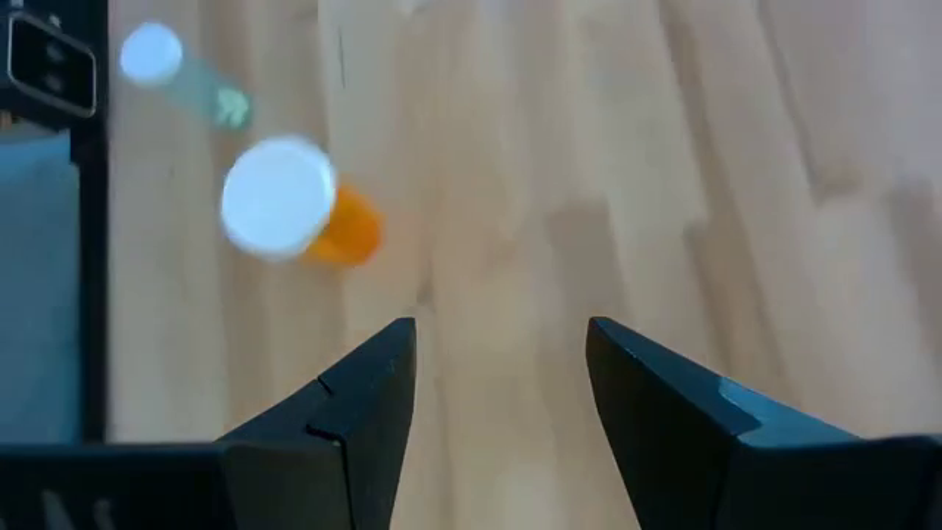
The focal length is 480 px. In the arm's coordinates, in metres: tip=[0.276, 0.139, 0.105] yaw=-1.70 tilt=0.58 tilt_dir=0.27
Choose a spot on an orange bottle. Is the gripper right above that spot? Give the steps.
Orange bottle: at (296, 208)
Where the gripper would land: (556, 348)
Error right in the picture ≈ -0.089 m
Error up in the picture ≈ 0.051 m
Picture right, in the arm's axes = (cos(yaw), sin(yaw)) = (cos(-1.70), sin(-1.70)) = (-0.129, -0.992)
Picture up, in the arm's axes = (-sin(yaw), cos(yaw)) = (0.992, -0.129)
Move = error right × picture right + error up × picture up = -0.089 × (-0.129, -0.992) + 0.051 × (0.992, -0.129) = (0.062, 0.082) m
Goal = tip + move = (0.276, 0.139) + (0.062, 0.082) = (0.338, 0.221) m
Length of the move = √(0.062² + 0.082²) = 0.103 m
Lined up (within 0.02 m)? 0.103 ≥ 0.02, so no
